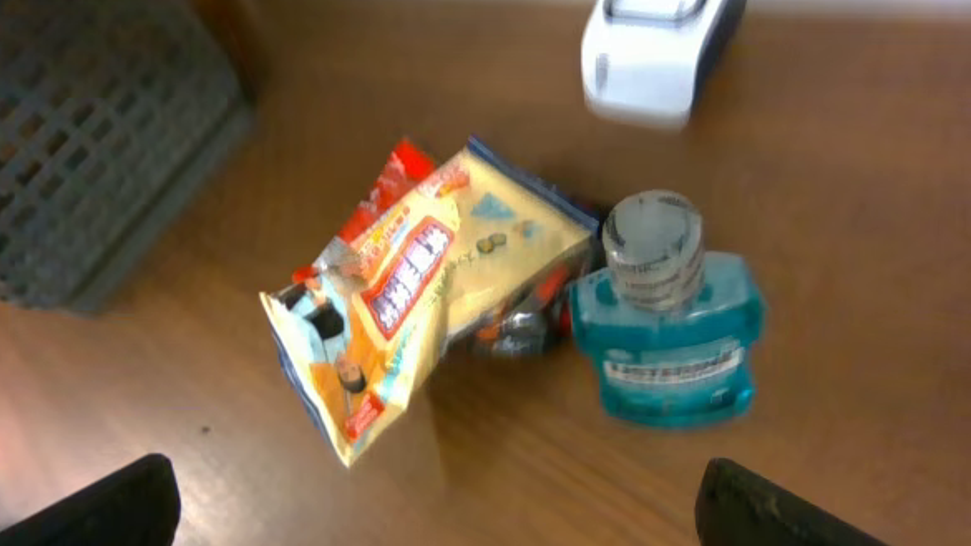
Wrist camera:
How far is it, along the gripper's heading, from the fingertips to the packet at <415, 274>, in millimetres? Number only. 256
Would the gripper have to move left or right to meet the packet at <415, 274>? left
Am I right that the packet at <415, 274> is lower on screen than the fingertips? no
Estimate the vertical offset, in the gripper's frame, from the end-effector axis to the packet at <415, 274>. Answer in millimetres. 68 down
